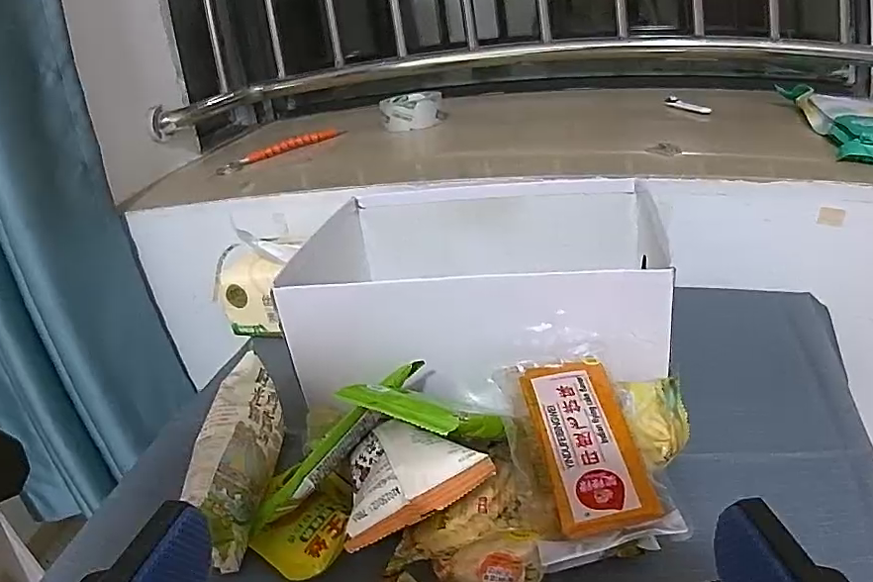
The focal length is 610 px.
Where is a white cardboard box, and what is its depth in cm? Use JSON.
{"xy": [476, 279], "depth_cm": 39.9}
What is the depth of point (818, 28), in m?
0.830
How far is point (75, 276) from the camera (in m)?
0.674
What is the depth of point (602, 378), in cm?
37.2
